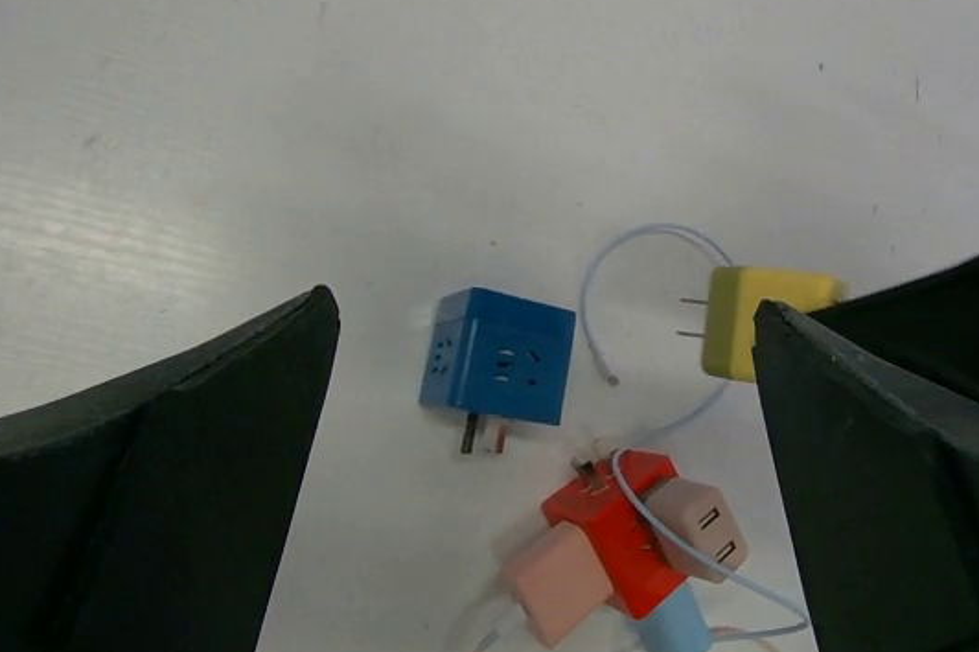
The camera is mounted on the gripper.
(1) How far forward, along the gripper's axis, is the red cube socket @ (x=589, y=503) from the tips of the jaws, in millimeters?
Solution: About 47 millimeters, forward only.
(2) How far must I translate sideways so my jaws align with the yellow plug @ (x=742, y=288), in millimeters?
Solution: Looks like 67 millimeters right.
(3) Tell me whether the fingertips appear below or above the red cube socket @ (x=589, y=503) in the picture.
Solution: In the picture, the fingertips are above the red cube socket @ (x=589, y=503).
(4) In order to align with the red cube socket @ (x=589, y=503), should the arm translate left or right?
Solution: From what I can see, right.
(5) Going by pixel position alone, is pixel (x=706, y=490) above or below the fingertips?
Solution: Pixel (x=706, y=490) appears below the fingertips in the camera image.
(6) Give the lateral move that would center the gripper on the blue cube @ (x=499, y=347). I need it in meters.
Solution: Best guess: 0.031 meters left.
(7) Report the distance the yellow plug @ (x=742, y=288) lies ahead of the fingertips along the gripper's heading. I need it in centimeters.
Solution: That'd be 7.2 centimeters.
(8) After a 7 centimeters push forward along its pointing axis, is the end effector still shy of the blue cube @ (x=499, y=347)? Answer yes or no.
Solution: yes
